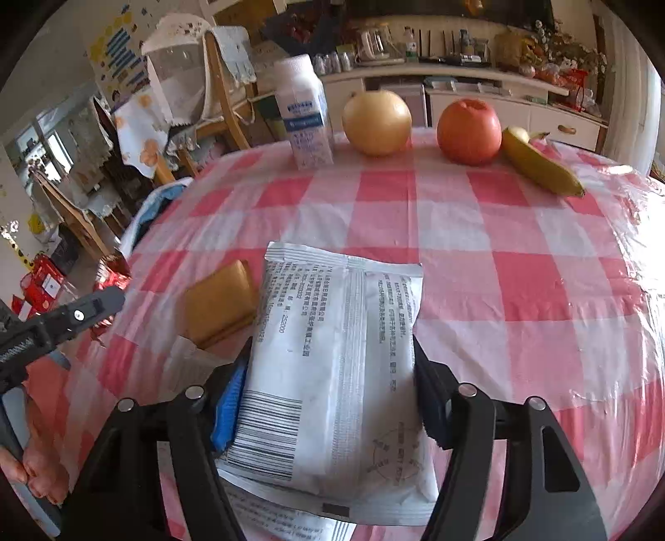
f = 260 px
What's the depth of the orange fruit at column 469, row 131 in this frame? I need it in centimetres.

19.7

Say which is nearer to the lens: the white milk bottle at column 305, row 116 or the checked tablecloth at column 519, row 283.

checked tablecloth

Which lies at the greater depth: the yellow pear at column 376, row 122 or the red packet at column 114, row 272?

yellow pear

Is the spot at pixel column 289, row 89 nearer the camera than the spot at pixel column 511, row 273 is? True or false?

False

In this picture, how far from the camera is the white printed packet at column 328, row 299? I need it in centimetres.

11.1

